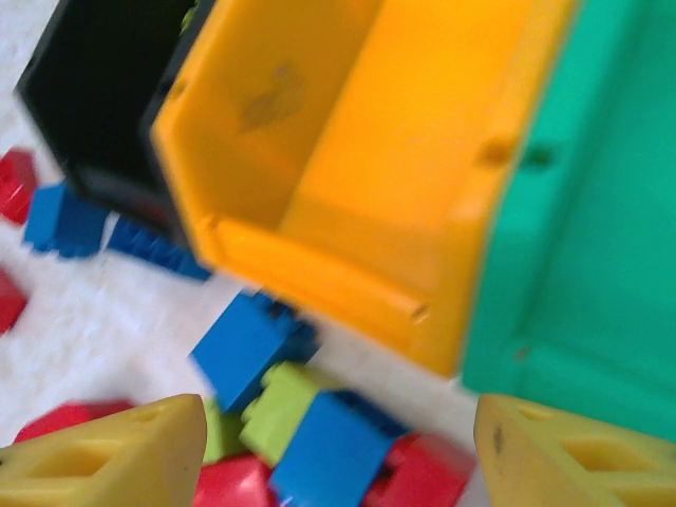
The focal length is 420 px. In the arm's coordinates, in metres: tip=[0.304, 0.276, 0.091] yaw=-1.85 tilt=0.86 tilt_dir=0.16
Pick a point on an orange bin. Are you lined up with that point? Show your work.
Orange bin: pixel (336, 137)
Spot straight below the gripper: (430, 403)
Error right in the picture ≈ -0.036 m
Error up in the picture ≈ 0.126 m
Picture right, in the arm's axes = (cos(yaw), sin(yaw)) = (cos(-1.85), sin(-1.85)) = (-0.276, -0.961)
Picture up, in the arm's axes = (-sin(yaw), cos(yaw)) = (0.961, -0.276)
Move = error right × picture right + error up × picture up = -0.036 × (-0.276, -0.961) + 0.126 × (0.961, -0.276) = (0.131, 0.000) m
New position = tip + move = (0.304, 0.276) + (0.131, 0.000) = (0.435, 0.276) m
Length of the move = √(0.131² + 0.000²) = 0.131 m
Lined up (within 0.02 m)? 0.131 ≥ 0.02, so no
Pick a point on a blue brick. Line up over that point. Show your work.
Blue brick: pixel (259, 333)
Spot straight below the gripper: (430, 403)
Error right in the picture ≈ -0.059 m
Error up in the picture ≈ 0.027 m
Picture right, in the arm's axes = (cos(yaw), sin(yaw)) = (cos(-1.85), sin(-1.85)) = (-0.276, -0.961)
Picture up, in the arm's axes = (-sin(yaw), cos(yaw)) = (0.961, -0.276)
Move = error right × picture right + error up × picture up = -0.059 × (-0.276, -0.961) + 0.027 × (0.961, -0.276) = (0.042, 0.049) m
New position = tip + move = (0.304, 0.276) + (0.042, 0.049) = (0.346, 0.325) m
Length of the move = √(0.042² + 0.049²) = 0.065 m
Lined up to begin with (within 0.02 m)? 0.065 ≥ 0.02, so no
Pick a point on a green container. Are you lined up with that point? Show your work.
Green container: pixel (574, 333)
Spot straight below the gripper: (430, 403)
Error right in the picture ≈ 0.054 m
Error up in the picture ≈ 0.024 m
Picture right, in the arm's axes = (cos(yaw), sin(yaw)) = (cos(-1.85), sin(-1.85)) = (-0.276, -0.961)
Picture up, in the arm's axes = (-sin(yaw), cos(yaw)) = (0.961, -0.276)
Move = error right × picture right + error up × picture up = 0.054 × (-0.276, -0.961) + 0.024 × (0.961, -0.276) = (0.008, -0.059) m
New position = tip + move = (0.304, 0.276) + (0.008, -0.059) = (0.312, 0.217) m
Length of the move = √(0.008² + (-0.059)²) = 0.060 m
Lined up (within 0.02 m)? 0.060 ≥ 0.02, so no
